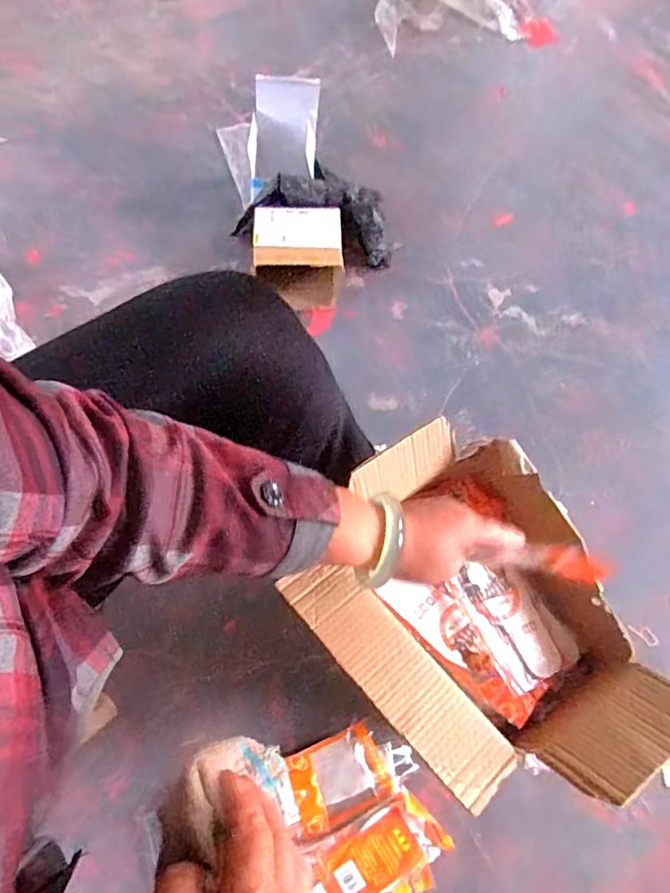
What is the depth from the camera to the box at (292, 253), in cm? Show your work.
Opposite edges: (298, 208), (299, 311)
True size parallel to the image plane ≈ 15.9 cm
Size in the image = √((299 - 298)² + (311 - 208)²) = 103 px
Focal length ≈ 560 px
Distance from the camera = focal length · true size / size in the image = 560 · 15.9 / 103 = 86.4 cm
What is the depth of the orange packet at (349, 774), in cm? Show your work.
Opposite edges: (289, 822), (399, 770)
True size parallel to the image plane ≈ 14.8 cm
Size in the image = √((399 - 289)² + (822 - 770)²) = 122 px
Distance from the camera = focal length · true size / size in the image = 560 · 14.8 / 122 = 67.9 cm
